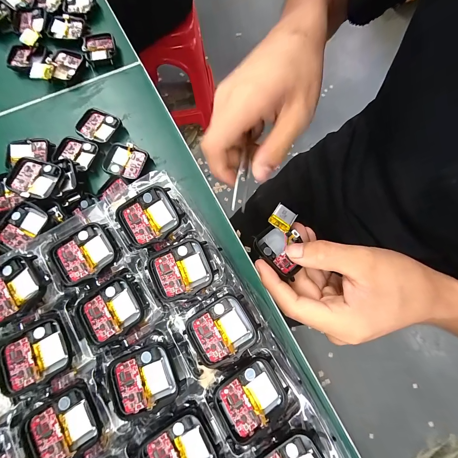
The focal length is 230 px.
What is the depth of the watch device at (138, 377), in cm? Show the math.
Edge pixels: (110, 391), (173, 372)
Real size ≈ 4.4 cm
Size in pixels = √((173 − 110)² + (391 − 372)²) = 66 px
Depth = focal length × real size / size in pixels = 230 × 4.4 / 66 = 15.3 cm
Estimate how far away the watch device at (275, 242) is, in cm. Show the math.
Edge pixels: (280, 203), (281, 278)
Real size ≈ 6.5 cm
Size in pixels = √((281 − 280)² + (278 − 203)²) = 75 px
Depth = focal length × real size / size in pixels = 230 × 6.5 / 75 = 19.9 cm
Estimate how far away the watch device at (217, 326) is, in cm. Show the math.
Edge pixels: (195, 348), (247, 315)
Real size ≈ 4.3 cm
Size in pixels = √((247 − 195)² + (348 − 315)²) = 62 px
Depth = focal length × real size / size in pixels = 230 × 4.3 / 62 = 16.0 cm
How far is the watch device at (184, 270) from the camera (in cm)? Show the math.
Edge pixels: (155, 282), (208, 259)
Real size ≈ 4.3 cm
Size in pixels = √((208 − 155)² + (282 − 259)²) = 58 px
Depth = focal length × real size / size in pixels = 230 × 4.3 / 58 = 17.1 cm
